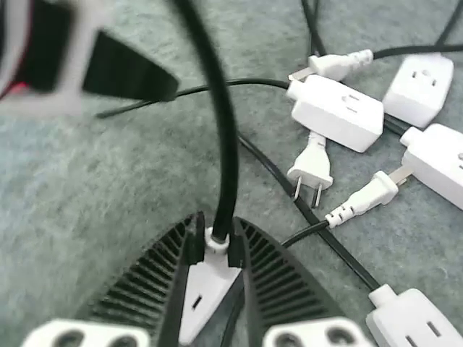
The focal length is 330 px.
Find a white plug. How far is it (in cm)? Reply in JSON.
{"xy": [415, 97], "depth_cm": 18.9}
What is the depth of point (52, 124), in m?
0.215
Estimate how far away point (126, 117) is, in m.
0.216
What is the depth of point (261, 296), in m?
0.090
